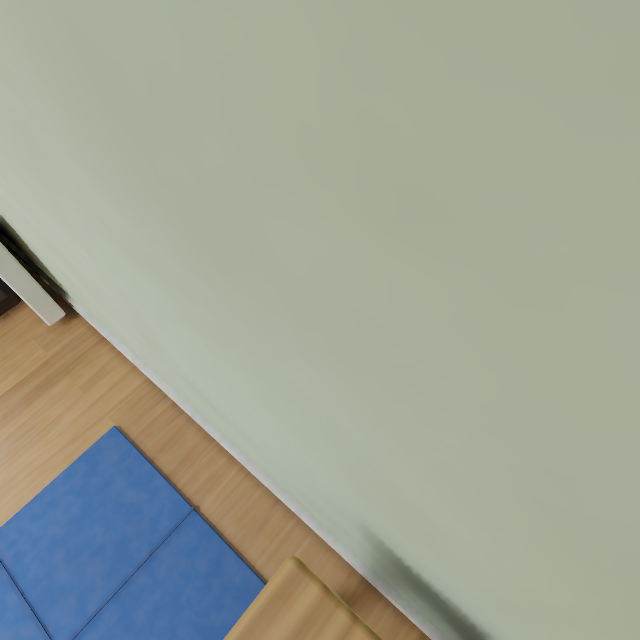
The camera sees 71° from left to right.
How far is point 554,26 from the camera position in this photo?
116 millimetres

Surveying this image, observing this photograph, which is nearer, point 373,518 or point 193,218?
point 193,218

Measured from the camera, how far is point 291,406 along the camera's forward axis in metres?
0.59

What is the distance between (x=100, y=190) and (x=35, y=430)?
150.9cm

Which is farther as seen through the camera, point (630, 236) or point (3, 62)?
point (3, 62)

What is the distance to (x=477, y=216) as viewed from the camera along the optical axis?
17.5 cm

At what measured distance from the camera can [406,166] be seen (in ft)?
0.60

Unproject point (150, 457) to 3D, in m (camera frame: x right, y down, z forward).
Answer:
(-0.596, 0.483, 1.567)

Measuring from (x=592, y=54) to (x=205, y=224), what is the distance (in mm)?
299

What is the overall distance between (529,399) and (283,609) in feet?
2.04

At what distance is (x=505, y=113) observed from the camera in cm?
14.0

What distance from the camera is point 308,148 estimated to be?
215 mm

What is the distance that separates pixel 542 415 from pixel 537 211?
0.12m

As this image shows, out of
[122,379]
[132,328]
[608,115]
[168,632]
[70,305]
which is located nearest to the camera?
[608,115]

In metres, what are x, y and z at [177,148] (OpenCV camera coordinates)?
(-0.098, -0.118, 0.307)

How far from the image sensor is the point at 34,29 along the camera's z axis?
33.2cm

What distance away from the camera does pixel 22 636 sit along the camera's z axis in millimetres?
1277

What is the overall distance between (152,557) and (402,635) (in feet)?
2.53

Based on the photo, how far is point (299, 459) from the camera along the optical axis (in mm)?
819

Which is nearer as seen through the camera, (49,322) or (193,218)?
(193,218)

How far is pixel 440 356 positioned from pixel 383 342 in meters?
0.05

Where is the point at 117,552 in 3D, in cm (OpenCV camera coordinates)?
(-63.0, 72.3, 138.6)

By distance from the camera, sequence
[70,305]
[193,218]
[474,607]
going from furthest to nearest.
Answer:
[70,305], [474,607], [193,218]
